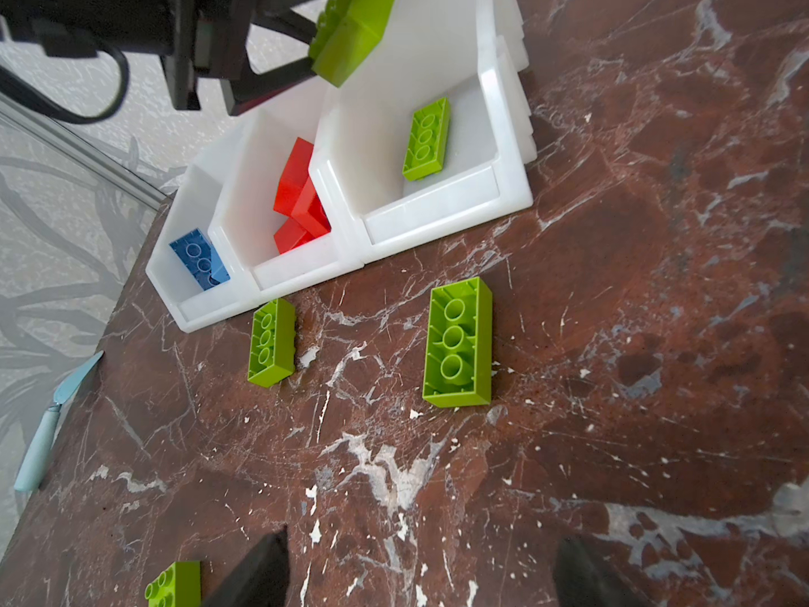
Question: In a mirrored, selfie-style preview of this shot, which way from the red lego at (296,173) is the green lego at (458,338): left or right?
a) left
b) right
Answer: a) left

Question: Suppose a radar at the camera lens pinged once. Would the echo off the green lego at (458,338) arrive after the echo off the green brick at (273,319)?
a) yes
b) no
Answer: b) no

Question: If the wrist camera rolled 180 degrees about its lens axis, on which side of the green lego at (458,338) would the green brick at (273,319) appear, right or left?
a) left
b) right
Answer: b) right

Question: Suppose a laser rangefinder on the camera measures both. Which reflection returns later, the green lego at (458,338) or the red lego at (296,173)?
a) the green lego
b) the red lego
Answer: b) the red lego

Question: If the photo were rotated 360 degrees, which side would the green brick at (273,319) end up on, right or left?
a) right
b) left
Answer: b) left

